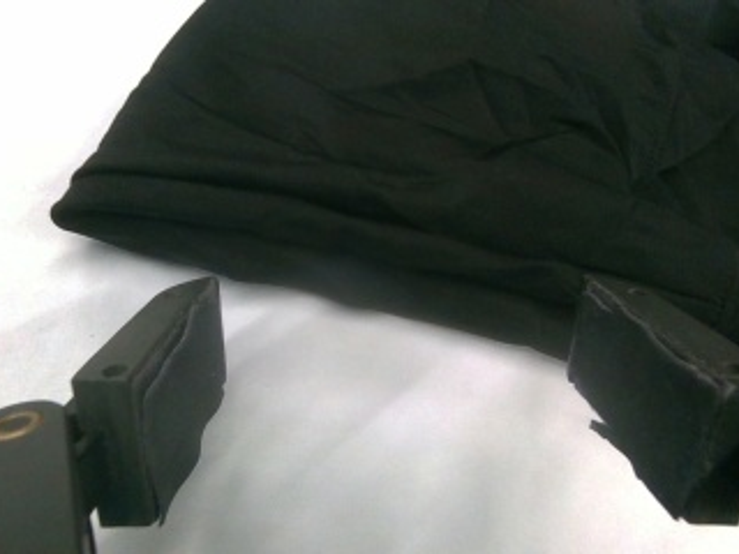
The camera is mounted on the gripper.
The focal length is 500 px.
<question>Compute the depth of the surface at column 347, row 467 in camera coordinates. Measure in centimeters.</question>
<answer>11.6 cm from the camera.</answer>
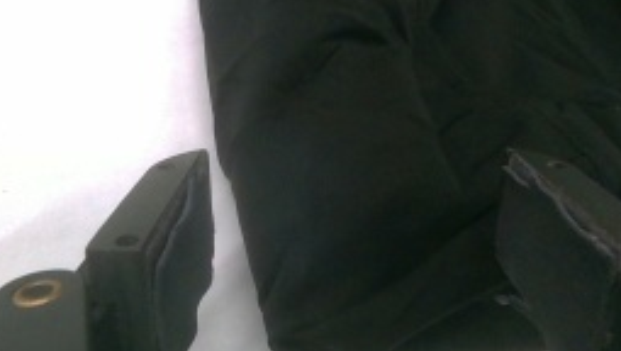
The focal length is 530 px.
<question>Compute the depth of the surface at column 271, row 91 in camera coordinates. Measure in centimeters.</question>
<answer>13.1 cm from the camera.</answer>
